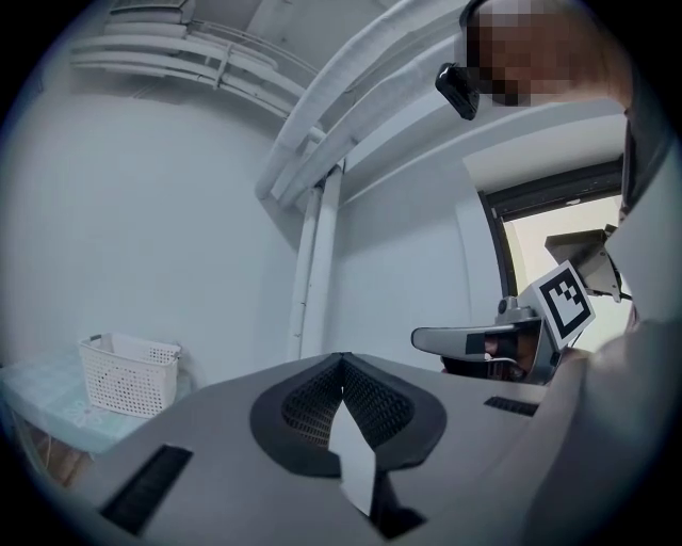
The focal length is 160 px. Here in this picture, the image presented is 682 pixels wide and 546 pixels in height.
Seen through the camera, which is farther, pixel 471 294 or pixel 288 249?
pixel 288 249

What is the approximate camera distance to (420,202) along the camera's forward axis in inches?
23.38

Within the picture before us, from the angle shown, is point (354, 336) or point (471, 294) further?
point (354, 336)

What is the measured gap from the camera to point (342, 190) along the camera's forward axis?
3.282 ft

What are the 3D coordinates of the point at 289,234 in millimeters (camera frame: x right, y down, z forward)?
(-400, -318, 1192)

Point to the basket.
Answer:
(130,373)

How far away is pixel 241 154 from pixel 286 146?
0.644m

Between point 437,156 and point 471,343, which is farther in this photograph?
point 437,156

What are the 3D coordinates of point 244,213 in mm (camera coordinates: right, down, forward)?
(-665, -423, 974)

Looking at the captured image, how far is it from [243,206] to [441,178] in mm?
1172

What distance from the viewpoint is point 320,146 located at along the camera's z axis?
0.694 meters

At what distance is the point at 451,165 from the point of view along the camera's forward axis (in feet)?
1.612

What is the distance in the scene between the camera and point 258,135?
1.055m

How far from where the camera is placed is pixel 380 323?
2.133 ft

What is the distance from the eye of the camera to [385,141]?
2.119ft

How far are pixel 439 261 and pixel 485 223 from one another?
0.642ft

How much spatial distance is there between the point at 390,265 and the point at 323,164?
0.624m

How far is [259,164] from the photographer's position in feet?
3.481
